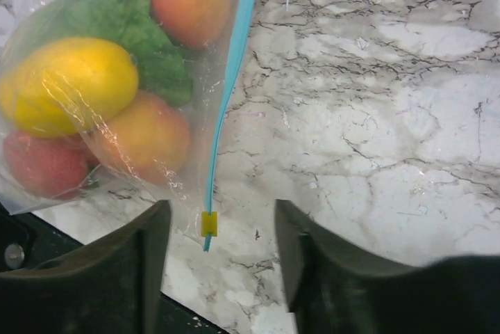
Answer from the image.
how far do the fingers have to go forward to get to the yellow fruit at (x=70, y=87)
Roughly 0.081 m.
The yellow fruit at (x=70, y=87), relative to the gripper: left side or right side?
Confirmed: left.
